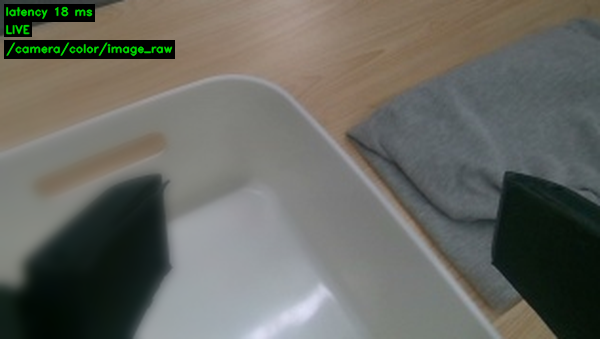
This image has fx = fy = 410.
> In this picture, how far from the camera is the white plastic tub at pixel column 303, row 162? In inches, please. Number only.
9.1
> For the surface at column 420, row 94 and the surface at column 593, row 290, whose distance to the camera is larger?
surface at column 420, row 94
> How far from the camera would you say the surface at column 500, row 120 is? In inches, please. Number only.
12.2
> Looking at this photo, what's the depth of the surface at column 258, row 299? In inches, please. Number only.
9.9
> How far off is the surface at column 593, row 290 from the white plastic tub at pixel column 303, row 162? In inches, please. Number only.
6.7
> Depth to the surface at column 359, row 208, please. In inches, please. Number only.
8.0
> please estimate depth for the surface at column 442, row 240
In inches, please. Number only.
10.8
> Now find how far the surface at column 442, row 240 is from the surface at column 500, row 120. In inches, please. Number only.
4.1
